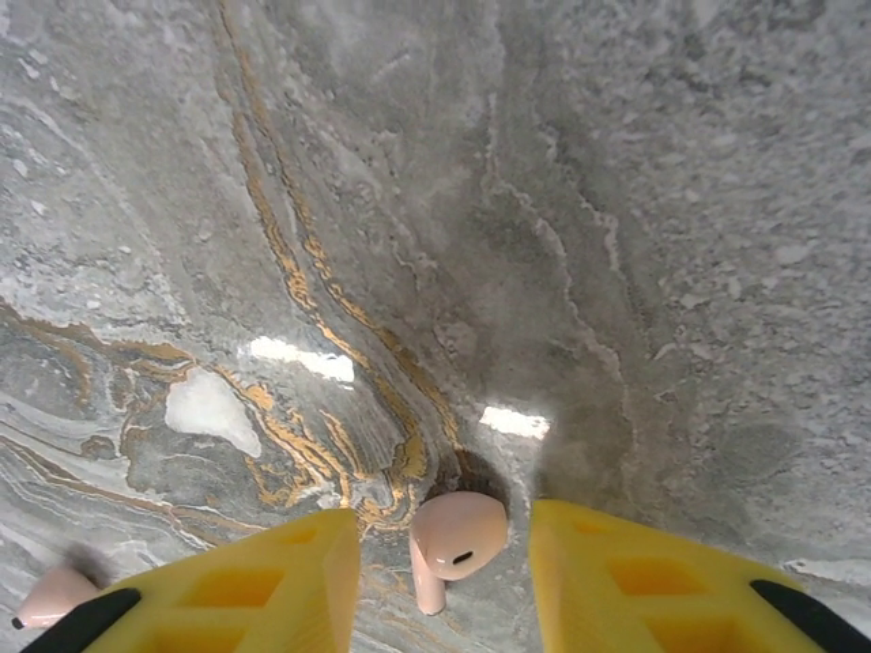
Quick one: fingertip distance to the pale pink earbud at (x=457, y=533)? Approx. 0.3 centimeters.
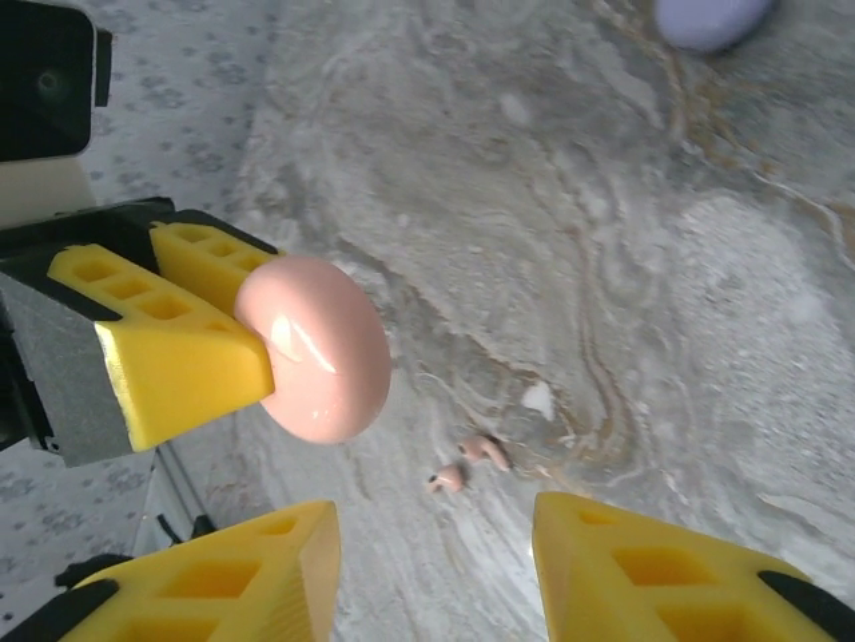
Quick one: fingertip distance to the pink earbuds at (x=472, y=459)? Approx. 20.9 centimeters.
